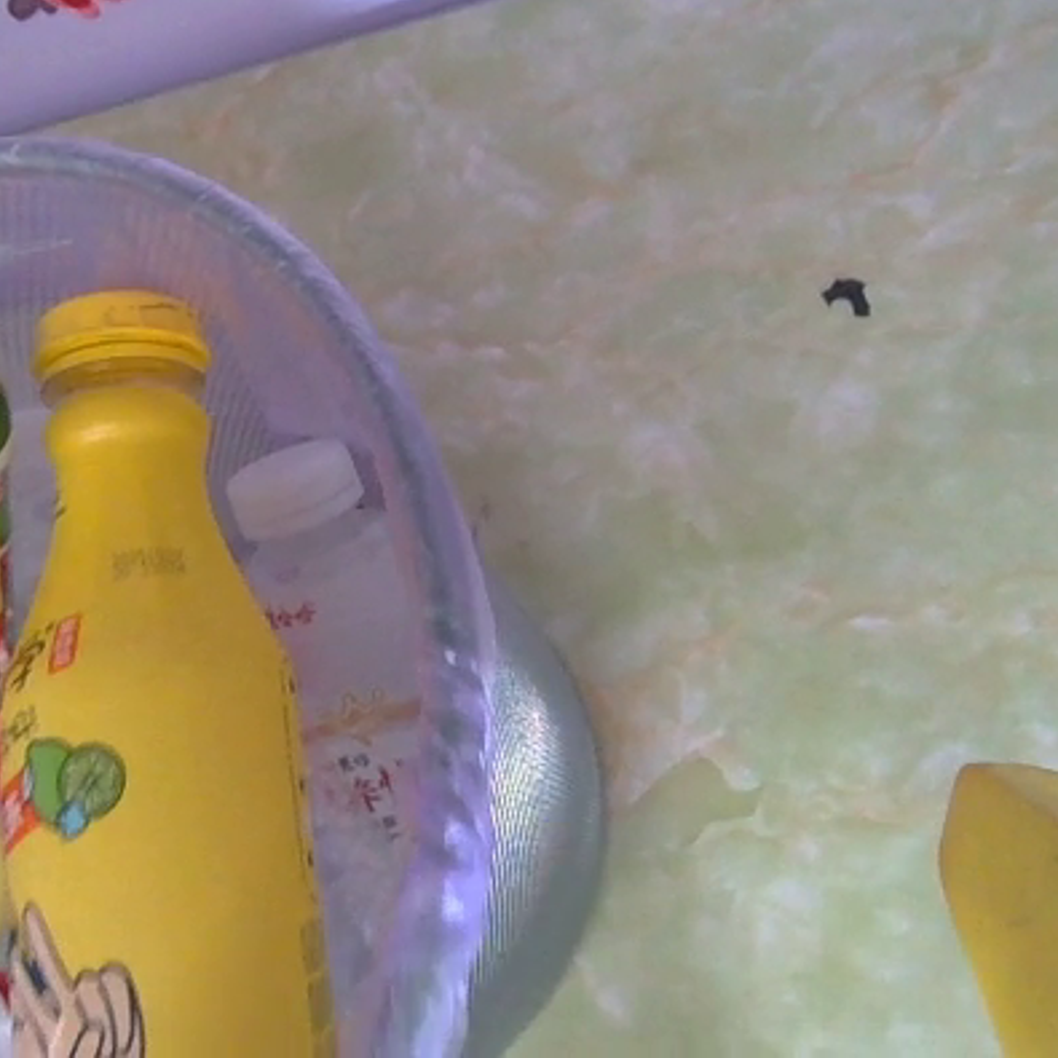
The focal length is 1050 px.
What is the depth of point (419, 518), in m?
0.17
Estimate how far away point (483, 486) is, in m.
0.47
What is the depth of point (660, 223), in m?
0.49
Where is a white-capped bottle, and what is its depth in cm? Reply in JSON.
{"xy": [349, 630], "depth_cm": 31.2}
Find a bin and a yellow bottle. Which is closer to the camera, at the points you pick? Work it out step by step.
Bin: at (437, 577), depth ≈ 16.1 cm
Yellow bottle: at (135, 684), depth ≈ 21.7 cm
Compare the depths: 16.1 < 21.7
Closer to the camera: bin
